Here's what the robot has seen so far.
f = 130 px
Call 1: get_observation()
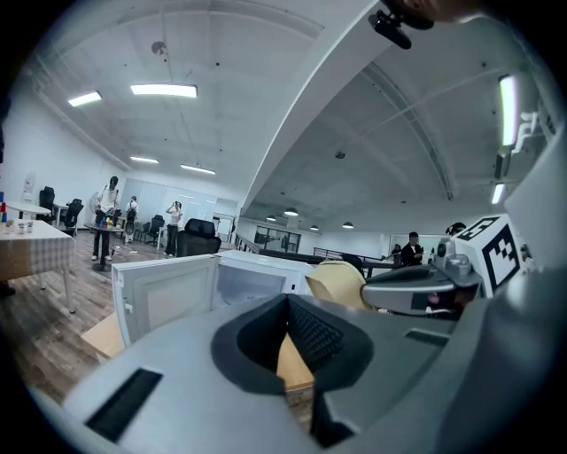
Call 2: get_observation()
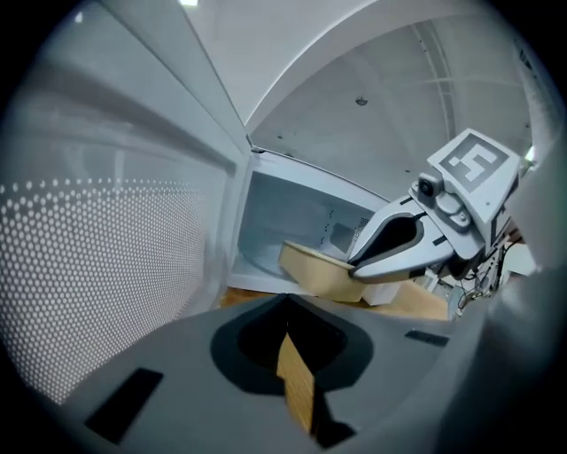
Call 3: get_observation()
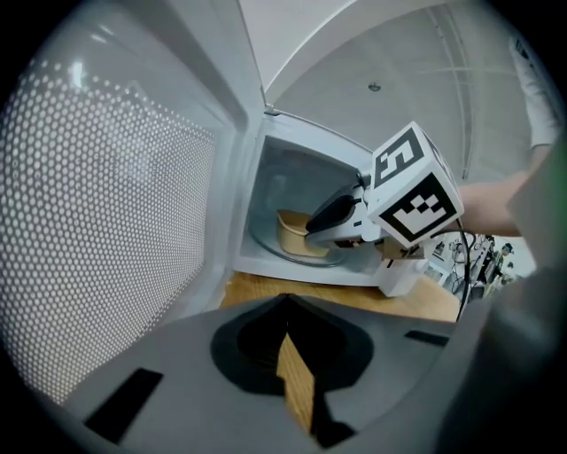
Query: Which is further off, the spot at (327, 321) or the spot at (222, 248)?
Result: the spot at (222, 248)
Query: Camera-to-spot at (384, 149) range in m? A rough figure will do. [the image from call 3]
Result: around 0.1 metres
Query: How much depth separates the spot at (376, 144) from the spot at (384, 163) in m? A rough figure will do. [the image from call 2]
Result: around 0.7 metres
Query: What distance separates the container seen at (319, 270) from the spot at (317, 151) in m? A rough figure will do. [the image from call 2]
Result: around 5.7 metres
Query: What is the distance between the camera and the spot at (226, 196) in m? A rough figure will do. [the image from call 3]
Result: around 0.1 metres
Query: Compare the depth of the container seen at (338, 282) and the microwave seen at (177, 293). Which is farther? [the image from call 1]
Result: the microwave
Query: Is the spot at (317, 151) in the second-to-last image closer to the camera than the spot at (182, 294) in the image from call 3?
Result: nope
